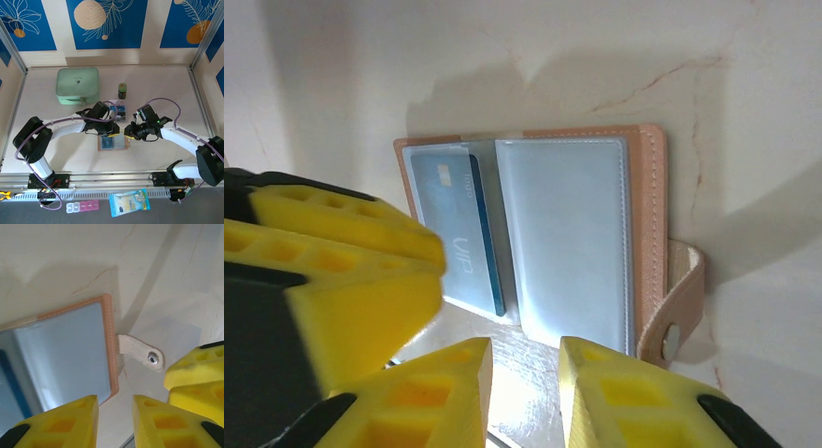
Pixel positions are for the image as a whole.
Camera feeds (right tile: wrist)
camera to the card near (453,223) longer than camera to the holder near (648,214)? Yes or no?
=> Yes.
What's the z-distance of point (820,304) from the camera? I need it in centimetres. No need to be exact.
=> 10cm.
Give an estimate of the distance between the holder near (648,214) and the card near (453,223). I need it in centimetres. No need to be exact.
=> 10cm.
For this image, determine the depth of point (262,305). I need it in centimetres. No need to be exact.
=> 8cm.
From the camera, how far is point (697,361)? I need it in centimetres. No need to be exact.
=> 14cm.
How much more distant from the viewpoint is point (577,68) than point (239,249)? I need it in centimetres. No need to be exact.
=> 4cm.
